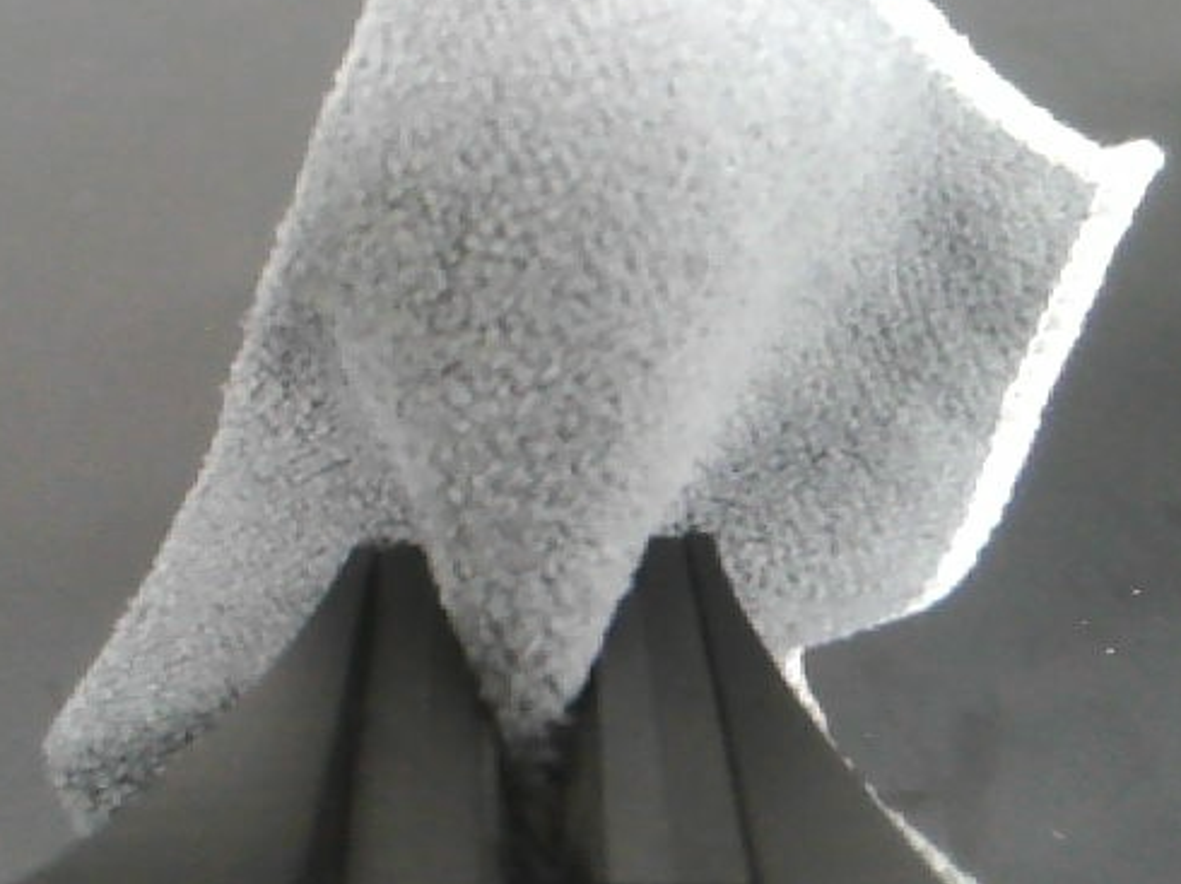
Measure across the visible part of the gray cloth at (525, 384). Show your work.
Real size ≈ 8.8 cm
Edge pixels: (263, 271), (967, 574)
Apparent size = sqrt((967 - 263)^2 + (574 - 271)^2) = 766 px
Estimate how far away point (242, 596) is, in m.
0.129
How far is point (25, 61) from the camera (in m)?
0.468
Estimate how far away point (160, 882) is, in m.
0.065
